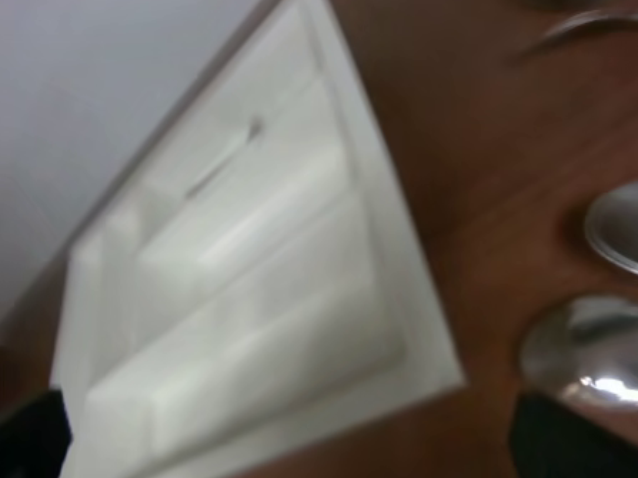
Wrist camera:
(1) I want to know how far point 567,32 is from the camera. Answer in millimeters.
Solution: 250
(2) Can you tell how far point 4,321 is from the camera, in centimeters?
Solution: 92.1
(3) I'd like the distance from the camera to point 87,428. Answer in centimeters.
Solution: 37.9
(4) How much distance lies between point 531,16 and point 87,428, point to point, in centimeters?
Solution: 44.2
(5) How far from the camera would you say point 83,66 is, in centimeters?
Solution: 55.9
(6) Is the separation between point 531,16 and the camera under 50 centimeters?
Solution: Yes
